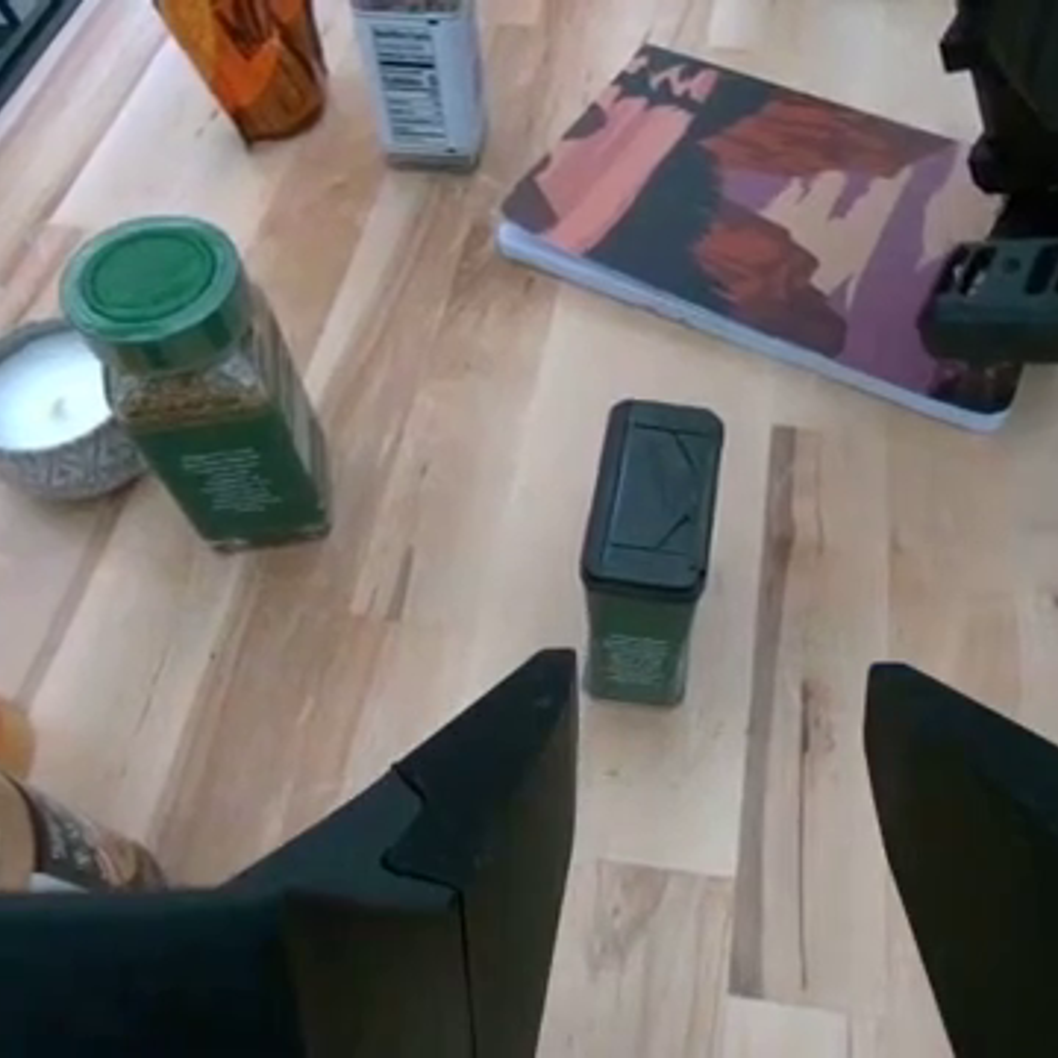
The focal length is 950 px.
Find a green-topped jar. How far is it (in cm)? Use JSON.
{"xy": [198, 383], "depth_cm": 25.3}
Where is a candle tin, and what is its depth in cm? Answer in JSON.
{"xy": [30, 398], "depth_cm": 31.8}
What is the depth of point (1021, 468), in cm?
35.4
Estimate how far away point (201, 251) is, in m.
0.25
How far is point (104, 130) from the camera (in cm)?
43.0
